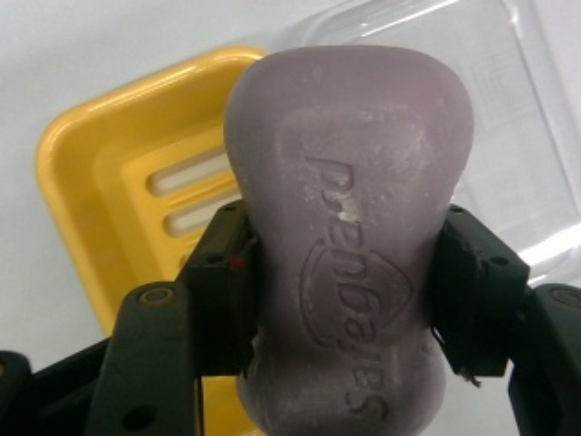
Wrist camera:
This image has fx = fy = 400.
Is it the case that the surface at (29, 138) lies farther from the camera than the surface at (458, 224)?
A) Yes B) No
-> A
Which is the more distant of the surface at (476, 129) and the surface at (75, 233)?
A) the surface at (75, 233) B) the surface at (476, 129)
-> B
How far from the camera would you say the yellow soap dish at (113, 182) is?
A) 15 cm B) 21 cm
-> A
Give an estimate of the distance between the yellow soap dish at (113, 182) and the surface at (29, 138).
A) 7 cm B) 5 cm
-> B
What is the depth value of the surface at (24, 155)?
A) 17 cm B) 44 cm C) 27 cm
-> A
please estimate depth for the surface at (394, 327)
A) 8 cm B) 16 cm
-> A
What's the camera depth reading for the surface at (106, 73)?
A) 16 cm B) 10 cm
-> A
